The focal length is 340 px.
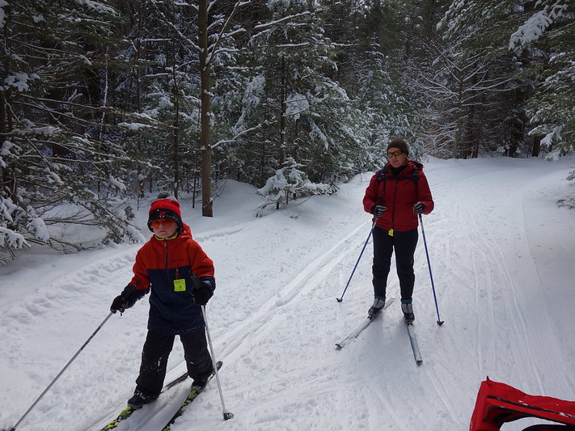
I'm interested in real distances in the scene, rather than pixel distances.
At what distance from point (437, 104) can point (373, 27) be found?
30.5 feet

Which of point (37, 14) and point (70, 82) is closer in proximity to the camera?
point (37, 14)

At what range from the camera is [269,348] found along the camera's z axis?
4225mm

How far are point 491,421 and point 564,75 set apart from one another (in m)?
8.90

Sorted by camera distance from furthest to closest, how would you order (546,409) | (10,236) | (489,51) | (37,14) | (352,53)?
1. (352,53)
2. (489,51)
3. (37,14)
4. (10,236)
5. (546,409)

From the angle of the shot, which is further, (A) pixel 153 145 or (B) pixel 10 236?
(A) pixel 153 145

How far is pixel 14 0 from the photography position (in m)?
5.08

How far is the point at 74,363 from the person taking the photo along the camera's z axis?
12.7 ft

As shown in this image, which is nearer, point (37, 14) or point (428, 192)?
point (428, 192)

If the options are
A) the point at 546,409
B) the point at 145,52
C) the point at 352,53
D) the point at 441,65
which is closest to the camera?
the point at 546,409

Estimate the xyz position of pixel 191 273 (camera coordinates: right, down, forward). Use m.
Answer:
(-0.90, 0.55, 3.19)

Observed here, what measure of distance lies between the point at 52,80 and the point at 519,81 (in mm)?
28553

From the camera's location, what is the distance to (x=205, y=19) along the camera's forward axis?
870 centimetres

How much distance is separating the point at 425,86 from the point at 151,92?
844 inches

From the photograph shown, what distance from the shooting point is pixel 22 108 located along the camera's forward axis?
6.75 metres

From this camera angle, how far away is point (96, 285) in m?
5.38

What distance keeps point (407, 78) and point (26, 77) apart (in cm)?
2571

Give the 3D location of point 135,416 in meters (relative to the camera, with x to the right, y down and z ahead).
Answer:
(-1.42, 1.87, 3.14)

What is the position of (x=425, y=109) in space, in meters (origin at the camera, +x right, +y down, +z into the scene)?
(11.03, -8.46, 27.72)

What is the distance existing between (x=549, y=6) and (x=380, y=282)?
568cm

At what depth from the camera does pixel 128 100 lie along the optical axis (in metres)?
13.3

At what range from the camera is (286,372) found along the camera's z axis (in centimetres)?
378

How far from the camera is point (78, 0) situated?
5751 mm
